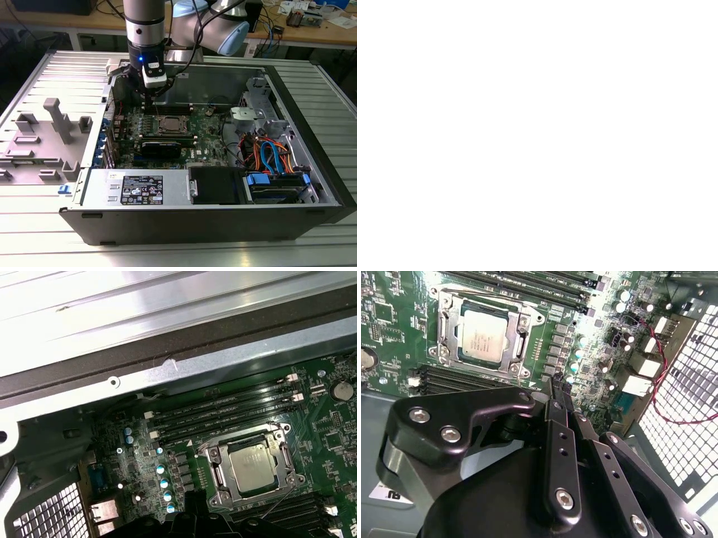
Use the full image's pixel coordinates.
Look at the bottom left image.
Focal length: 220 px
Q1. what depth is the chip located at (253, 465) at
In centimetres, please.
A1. about 22 cm

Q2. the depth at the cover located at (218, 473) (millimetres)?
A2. about 225 mm

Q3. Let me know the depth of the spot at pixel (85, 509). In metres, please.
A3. about 0.20 m

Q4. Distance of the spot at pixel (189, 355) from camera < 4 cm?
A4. nope

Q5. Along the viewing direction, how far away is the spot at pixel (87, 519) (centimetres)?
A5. about 20 cm

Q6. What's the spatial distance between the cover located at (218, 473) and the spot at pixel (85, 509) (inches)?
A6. about 5 in

